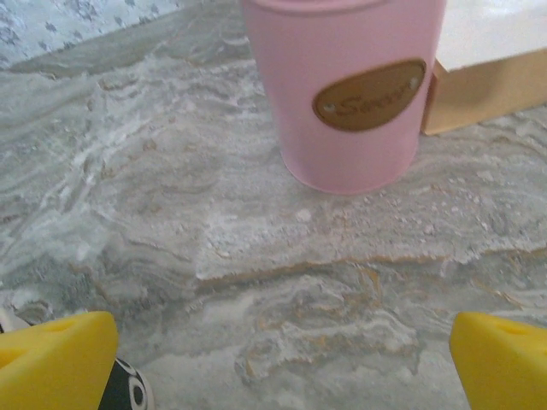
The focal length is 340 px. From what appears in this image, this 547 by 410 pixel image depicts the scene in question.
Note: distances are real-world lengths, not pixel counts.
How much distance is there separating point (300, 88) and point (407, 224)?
0.115 m

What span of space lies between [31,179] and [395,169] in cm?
33.3

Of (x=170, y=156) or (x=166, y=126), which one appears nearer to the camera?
(x=170, y=156)

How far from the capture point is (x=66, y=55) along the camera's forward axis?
1.431 feet

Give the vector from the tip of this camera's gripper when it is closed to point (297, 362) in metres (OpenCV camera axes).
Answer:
(0.010, 0.055, 0.098)

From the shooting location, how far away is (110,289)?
241mm

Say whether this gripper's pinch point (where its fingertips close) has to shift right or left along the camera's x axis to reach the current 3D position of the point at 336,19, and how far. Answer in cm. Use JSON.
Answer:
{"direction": "right", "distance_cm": 2.2}

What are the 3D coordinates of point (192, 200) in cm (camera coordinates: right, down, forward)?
(-6.8, -0.4, 26.7)

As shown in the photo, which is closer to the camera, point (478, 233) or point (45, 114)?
point (478, 233)

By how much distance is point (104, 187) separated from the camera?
29.6 centimetres

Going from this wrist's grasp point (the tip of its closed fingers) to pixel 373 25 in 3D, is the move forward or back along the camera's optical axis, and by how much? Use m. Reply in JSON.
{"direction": "forward", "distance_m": 0.041}

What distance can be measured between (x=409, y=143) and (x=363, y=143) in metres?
0.043

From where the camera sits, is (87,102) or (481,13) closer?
(481,13)

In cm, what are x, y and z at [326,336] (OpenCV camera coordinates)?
(2.9, 7.7, 19.5)

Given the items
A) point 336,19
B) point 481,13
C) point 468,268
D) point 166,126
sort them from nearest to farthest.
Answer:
point 336,19, point 468,268, point 481,13, point 166,126

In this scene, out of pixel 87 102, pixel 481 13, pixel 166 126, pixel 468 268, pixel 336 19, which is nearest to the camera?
pixel 336 19

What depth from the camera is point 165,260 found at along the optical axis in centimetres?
24.4

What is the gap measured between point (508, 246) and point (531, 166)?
0.208 feet

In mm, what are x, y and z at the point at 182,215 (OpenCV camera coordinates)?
(-74, 8, 261)

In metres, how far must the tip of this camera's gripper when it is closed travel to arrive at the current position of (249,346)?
0.120

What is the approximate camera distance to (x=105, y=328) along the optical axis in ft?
0.292

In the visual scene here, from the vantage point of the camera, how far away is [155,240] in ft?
0.837

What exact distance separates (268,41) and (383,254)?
14.1cm

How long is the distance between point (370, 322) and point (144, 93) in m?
0.316

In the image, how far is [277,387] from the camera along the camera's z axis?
18.7cm

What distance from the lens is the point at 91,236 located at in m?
0.271

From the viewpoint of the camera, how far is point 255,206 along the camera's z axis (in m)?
0.252
